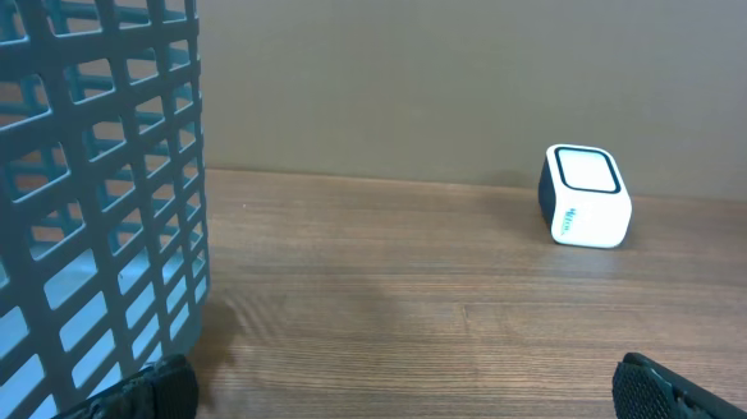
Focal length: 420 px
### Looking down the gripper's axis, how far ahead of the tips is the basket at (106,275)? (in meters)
Around 0.083m.

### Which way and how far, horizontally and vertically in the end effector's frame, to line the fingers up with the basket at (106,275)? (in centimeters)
Left: 13.4cm, then down: 2.6cm.

